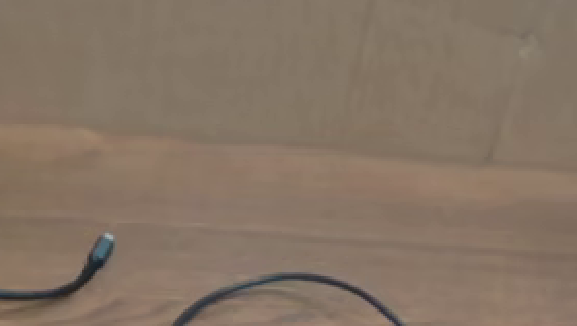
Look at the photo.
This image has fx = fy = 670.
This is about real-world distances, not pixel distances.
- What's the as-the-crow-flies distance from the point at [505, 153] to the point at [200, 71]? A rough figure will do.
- 0.30 metres.
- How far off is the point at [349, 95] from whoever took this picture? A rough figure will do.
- 0.63 metres.
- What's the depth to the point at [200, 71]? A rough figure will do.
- 0.60 metres.
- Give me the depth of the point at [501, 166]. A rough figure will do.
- 0.67 metres.
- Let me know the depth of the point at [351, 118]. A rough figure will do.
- 0.64 metres.
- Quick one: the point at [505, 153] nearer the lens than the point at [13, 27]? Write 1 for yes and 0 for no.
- 0
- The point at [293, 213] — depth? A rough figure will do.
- 0.51 metres.
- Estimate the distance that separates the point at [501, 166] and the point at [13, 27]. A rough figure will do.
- 0.46 metres.
